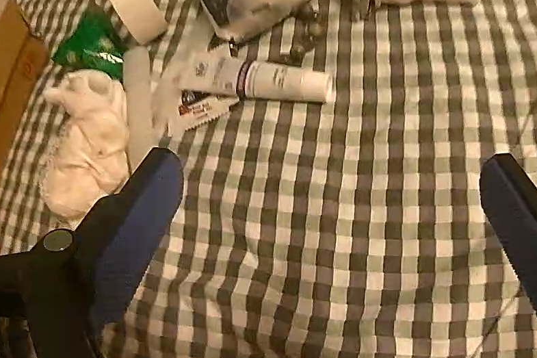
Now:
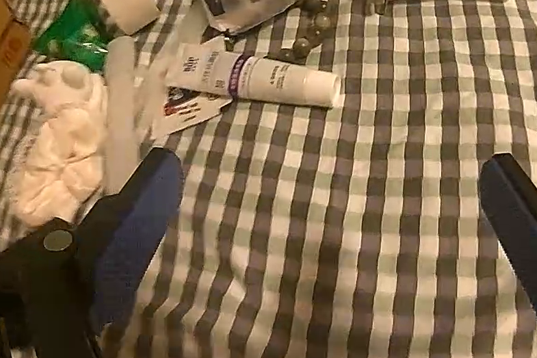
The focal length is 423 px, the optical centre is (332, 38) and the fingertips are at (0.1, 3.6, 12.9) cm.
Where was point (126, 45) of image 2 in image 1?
[140, 54]
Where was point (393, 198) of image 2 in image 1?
[379, 175]
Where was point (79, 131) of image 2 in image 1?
[107, 131]
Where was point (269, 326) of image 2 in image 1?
[279, 290]
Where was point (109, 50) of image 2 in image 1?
[125, 60]
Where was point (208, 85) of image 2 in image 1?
[218, 87]
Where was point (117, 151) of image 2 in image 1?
[137, 149]
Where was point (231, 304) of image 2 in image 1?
[248, 272]
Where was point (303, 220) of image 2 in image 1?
[305, 197]
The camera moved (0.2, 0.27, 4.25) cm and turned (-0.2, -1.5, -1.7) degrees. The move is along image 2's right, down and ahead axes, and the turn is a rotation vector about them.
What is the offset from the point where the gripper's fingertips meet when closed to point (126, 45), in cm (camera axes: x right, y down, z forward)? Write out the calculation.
Match in image 1: (140, 54)
Lens distortion: too large to triangulate
Depth by eye ≈ 28.2 cm
Right of the camera ≈ -15.0 cm
Down from the camera ≈ 0.5 cm
From the fingertips = (right, down, depth) - fingertips = (-15.0, 0.5, 28.2) - (0.1, 3.6, 12.9) = (-15.1, -3.1, 15.3) cm
Between the fingers? no
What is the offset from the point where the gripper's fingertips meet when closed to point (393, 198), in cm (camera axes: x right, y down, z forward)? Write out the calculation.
Match in image 1: (379, 175)
Lens distortion: small
Without the rotation = (379, 175) rotated by (0.2, 1.5, 1.7) degrees = (386, 175)
Disparity in y = 175 - 198 = -23 px
Pixels from centre = 175 - 38 = 137 px
Depth = (focal length × move down - pixels from centre × move ahead) / disparity = (423 × 0.27 - 137 × 4.25) / (-23) = (114.21 - 582.25) / (-23) = -468.04 / (-23) = 20.3 cm
Right of the camera ≈ 3.1 cm
Down from the camera ≈ 8.1 cm
From the fingertips = (right, down, depth) - fingertips = (3.1, 8.1, 20.3) - (0.1, 3.6, 12.9) = (3.0, 4.5, 7.4) cm
Between the fingers? no
